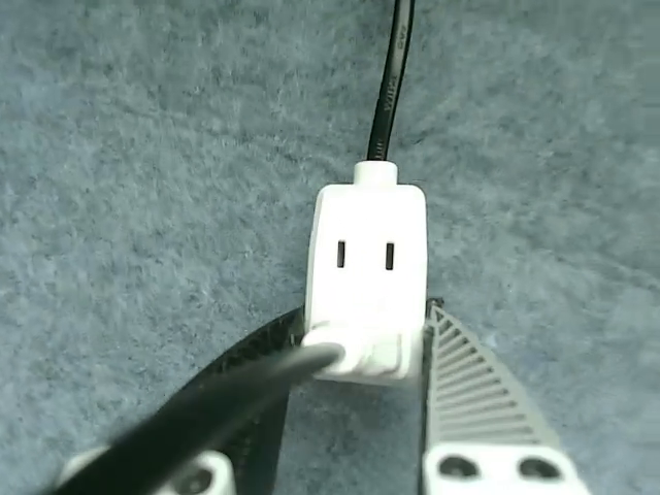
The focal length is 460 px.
I'd like to know the distance between the surface at (106, 432) and the surface at (648, 251). Report lengths in centimeters. Leave out the unit. -> 18.1
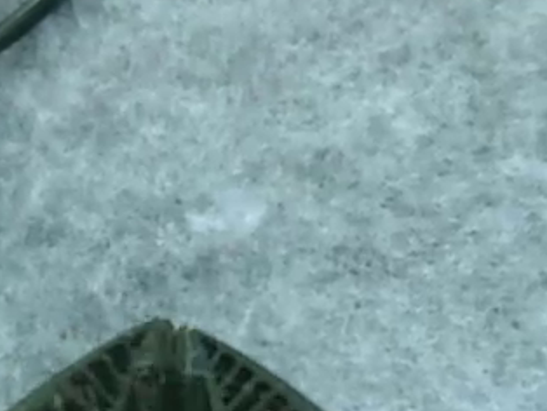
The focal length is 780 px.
I'd like to know the distance between the surface at (457, 241) and the surface at (7, 190). Report lengths in centimeters. Leave out the unit. -> 8.1
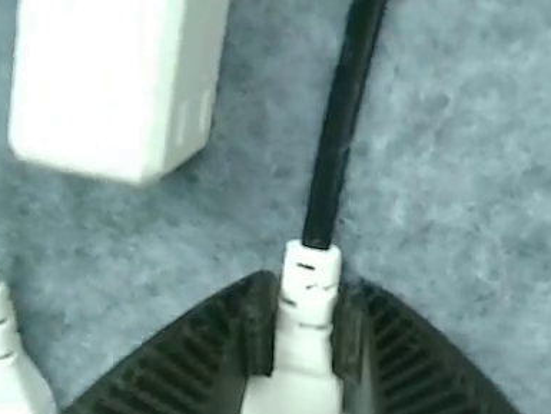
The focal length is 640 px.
I'd like to know the distance between the surface at (219, 304) and the surface at (231, 20). Report lengths in centimeters. Leave out the unit. -> 4.7
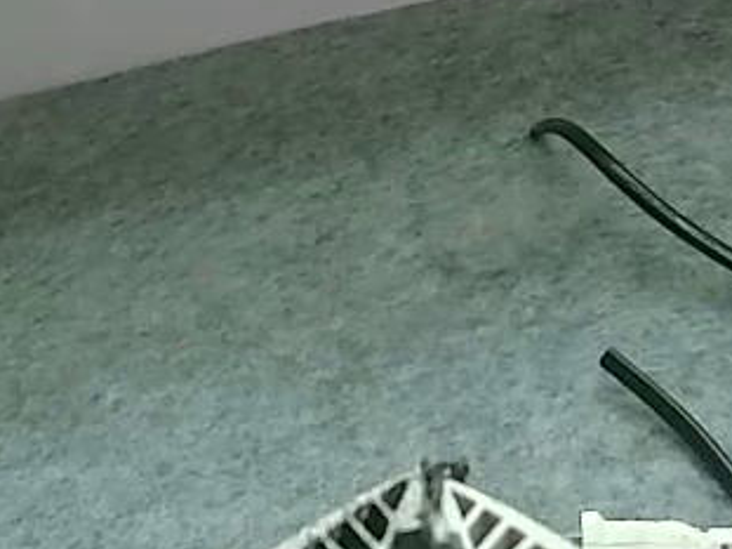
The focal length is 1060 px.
I'd like to know the distance between the surface at (500, 182) and the surface at (486, 229). Report lengths in centimeters. Leave out the unit. -> 2.3
